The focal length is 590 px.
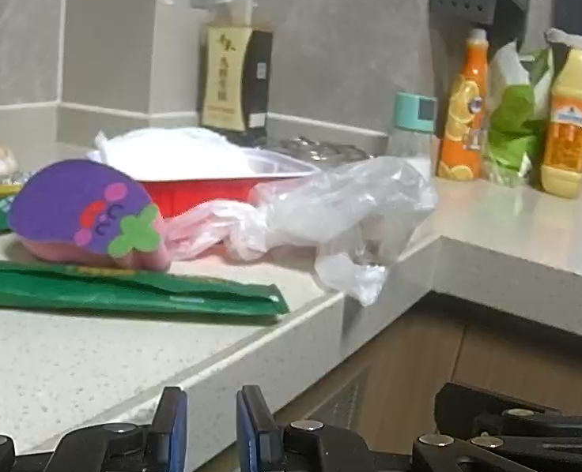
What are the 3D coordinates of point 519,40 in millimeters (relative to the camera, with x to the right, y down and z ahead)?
(414, -344, 957)

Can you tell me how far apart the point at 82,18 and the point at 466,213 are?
588 mm

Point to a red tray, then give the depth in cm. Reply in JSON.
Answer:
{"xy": [227, 186], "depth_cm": 41.7}

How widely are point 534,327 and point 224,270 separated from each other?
0.308 metres

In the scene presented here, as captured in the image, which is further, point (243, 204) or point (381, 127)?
point (381, 127)

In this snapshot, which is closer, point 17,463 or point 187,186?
point 17,463

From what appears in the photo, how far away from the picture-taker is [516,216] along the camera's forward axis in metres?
0.678

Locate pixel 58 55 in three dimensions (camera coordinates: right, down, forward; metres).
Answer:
(-0.344, -0.277, 0.816)

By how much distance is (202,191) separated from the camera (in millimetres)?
409

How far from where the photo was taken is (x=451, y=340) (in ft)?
1.842

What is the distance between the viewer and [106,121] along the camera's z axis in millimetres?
775

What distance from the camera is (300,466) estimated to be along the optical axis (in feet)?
0.334

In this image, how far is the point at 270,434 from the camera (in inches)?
4.34

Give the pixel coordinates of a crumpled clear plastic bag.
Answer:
(342, 210)

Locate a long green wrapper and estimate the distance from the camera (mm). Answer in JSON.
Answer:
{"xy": [69, 286], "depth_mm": 310}

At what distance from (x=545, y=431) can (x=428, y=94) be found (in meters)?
0.720

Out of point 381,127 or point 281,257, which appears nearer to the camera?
point 281,257

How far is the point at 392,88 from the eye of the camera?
78.4cm

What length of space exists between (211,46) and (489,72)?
43.1cm

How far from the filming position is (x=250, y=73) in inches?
29.64
